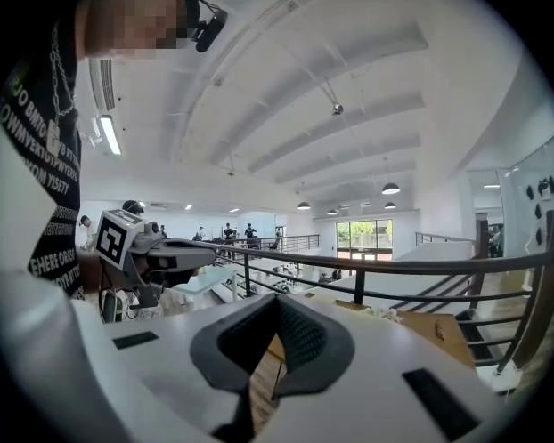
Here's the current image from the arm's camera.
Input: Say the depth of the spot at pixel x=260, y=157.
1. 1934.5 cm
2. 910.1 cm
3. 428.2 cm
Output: 3. 428.2 cm
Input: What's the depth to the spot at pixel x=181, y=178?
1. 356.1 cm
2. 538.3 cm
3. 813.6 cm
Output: 1. 356.1 cm
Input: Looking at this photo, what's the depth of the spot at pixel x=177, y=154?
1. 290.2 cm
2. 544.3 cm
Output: 1. 290.2 cm
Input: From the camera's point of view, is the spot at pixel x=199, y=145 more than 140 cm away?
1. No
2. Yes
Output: 2. Yes
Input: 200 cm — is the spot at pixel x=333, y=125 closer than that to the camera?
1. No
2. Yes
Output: 1. No
